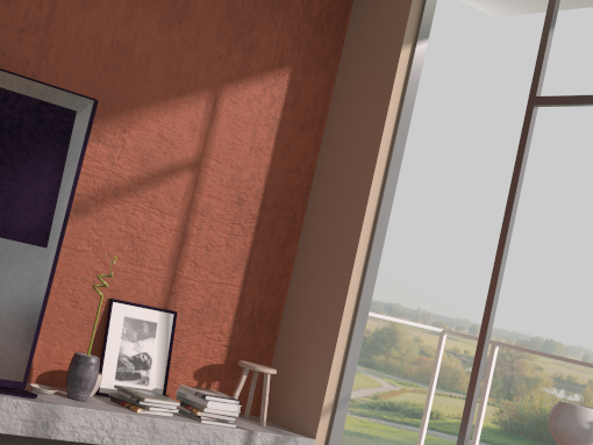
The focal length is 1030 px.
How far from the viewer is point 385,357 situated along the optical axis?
23056 millimetres

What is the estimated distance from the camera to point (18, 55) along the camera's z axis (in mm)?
5500

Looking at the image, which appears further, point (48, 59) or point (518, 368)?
point (518, 368)

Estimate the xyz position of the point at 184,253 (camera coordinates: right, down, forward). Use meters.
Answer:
(-0.68, 0.19, 6.24)

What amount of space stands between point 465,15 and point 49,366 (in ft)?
63.5

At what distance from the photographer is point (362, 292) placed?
6.33 meters

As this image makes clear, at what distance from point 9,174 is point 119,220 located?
0.98 meters

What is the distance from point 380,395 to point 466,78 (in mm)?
7347

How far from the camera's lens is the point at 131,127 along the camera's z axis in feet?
19.5

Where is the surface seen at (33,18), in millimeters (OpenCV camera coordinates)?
(-1442, -1121, 5534)

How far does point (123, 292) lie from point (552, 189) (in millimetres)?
18514

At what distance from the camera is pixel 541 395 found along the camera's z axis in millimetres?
22916

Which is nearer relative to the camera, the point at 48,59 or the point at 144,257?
the point at 48,59

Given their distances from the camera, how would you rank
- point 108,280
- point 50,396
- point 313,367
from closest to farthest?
point 50,396
point 108,280
point 313,367

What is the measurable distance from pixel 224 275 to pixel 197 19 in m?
1.59

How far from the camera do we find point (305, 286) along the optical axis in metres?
6.62

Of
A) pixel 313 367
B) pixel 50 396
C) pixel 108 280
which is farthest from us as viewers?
pixel 313 367

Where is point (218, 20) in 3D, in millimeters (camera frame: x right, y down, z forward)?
(-479, -1238, 6252)

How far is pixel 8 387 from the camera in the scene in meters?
5.17

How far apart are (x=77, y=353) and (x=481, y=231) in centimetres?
1850

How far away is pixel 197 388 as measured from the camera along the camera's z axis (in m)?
6.04

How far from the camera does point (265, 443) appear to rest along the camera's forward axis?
237 inches

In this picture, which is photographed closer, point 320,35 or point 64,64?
point 64,64
